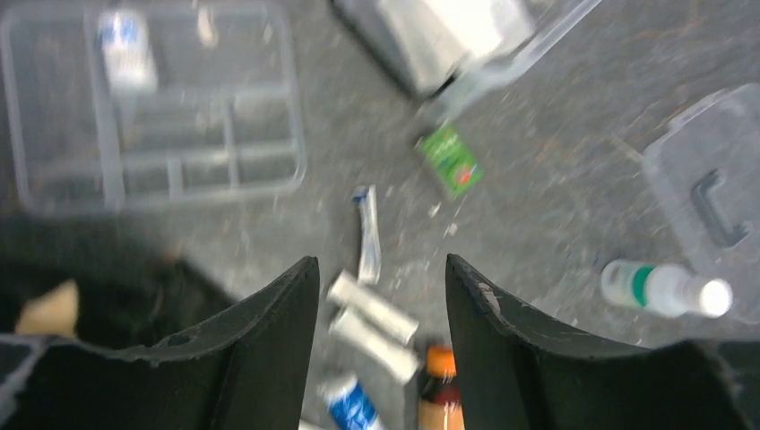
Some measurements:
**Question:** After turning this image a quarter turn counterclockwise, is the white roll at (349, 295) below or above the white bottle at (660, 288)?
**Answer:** below

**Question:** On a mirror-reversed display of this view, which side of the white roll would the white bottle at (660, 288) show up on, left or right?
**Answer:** left

